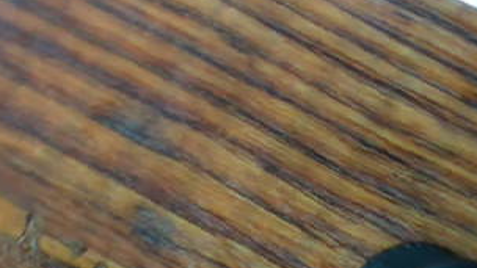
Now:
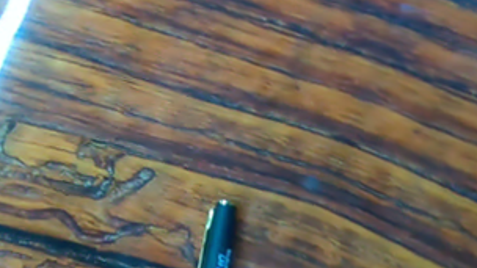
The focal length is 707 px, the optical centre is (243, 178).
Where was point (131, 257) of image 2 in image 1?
out of view
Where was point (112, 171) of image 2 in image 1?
out of view
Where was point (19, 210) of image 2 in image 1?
out of view
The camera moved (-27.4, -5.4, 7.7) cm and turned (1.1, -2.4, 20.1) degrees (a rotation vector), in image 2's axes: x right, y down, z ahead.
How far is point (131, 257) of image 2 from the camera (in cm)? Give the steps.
Match in image 1: out of view, so can't triangulate
Estimated depth: about 37.0 cm
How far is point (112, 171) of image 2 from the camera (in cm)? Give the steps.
Match in image 1: out of view, so can't triangulate
Estimated depth: about 37.0 cm
